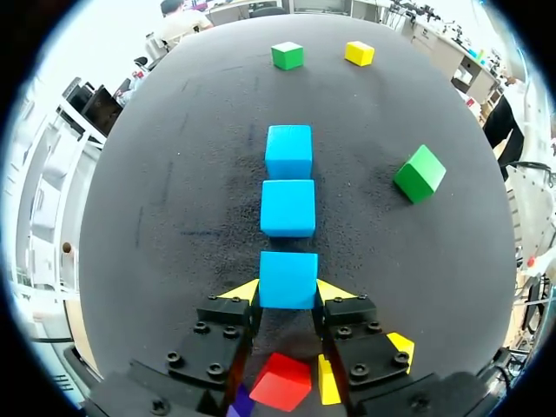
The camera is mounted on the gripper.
Q: Would you mind estimating how wide the end cube is in centimeters? Leave out the unit.
A: 3.0
Q: Estimate depth: the end cube. Report lengths in centimeters. Leave out the unit.
A: 8.8
